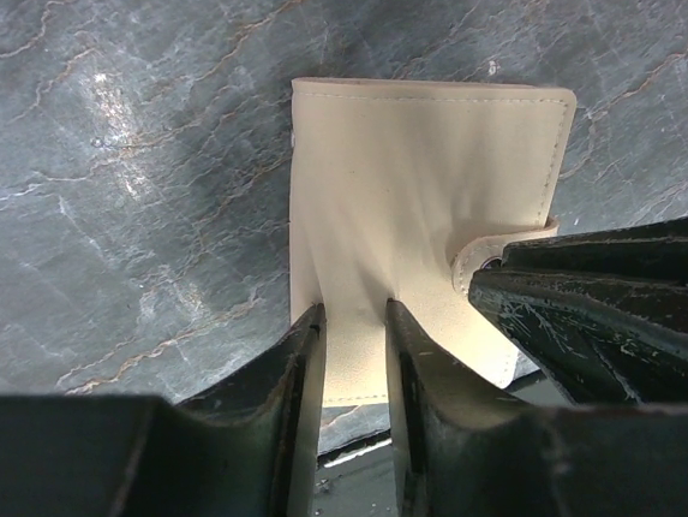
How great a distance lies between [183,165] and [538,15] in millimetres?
113

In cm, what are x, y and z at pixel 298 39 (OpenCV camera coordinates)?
(-1.2, -5.9, 12.5)

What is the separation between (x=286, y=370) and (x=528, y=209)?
0.089 m

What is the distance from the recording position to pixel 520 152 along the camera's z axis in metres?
0.130

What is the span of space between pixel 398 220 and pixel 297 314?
0.148 ft

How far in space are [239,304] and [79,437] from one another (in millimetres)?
120

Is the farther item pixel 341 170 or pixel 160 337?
pixel 160 337

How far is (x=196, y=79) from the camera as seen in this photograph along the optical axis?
124 mm

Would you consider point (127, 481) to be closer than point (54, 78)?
Yes

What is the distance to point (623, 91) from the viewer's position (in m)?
0.153

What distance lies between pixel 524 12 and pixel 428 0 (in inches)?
1.21

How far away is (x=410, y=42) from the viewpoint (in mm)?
132

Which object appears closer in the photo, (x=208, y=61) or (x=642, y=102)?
(x=208, y=61)

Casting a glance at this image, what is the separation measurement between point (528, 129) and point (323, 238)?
0.213 ft

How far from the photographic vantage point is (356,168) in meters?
0.128

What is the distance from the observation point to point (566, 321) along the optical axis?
97 mm

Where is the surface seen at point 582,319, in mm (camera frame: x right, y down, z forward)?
(48, 12, 92)

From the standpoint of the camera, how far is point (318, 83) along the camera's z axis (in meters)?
0.120

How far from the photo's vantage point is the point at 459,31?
0.439 feet

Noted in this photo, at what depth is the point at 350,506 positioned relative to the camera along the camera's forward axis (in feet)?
0.659

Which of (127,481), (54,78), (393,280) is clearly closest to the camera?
(127,481)

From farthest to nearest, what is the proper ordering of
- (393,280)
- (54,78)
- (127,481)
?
(393,280) > (54,78) > (127,481)

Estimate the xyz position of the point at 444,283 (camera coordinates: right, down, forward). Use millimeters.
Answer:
(32, 8, 147)
